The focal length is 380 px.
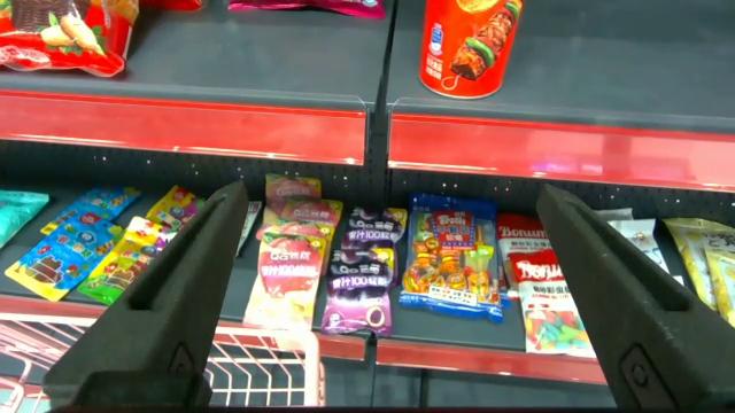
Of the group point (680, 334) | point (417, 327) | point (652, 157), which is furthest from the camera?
point (417, 327)

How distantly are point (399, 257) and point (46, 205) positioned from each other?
2.531ft

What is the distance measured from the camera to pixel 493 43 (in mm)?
254

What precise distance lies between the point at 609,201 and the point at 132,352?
2.743 feet

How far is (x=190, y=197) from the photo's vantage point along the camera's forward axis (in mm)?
771

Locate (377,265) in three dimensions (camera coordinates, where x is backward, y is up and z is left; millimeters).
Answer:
(-643, -91, -10)

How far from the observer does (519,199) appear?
0.736 m

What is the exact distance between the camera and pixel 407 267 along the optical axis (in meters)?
0.620

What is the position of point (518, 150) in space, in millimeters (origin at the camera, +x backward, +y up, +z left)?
(-271, 45, -106)

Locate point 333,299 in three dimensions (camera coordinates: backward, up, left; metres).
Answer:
(-0.601, -0.140, 0.061)

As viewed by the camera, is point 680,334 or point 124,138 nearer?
point 680,334

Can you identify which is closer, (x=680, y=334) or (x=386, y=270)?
(x=680, y=334)

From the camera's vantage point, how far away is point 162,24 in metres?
0.385

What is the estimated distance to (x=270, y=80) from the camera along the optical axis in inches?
11.66

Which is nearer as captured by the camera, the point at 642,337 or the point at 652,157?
the point at 642,337

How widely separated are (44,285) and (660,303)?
912 millimetres

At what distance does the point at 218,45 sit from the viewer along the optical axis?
0.348m

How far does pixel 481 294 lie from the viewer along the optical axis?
1.947 feet

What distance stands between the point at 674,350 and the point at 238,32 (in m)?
0.406

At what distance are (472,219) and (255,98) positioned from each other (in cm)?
50.1

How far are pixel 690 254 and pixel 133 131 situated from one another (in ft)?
2.815

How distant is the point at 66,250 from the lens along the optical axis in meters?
0.710

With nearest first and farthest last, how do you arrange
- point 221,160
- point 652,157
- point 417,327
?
point 652,157, point 417,327, point 221,160
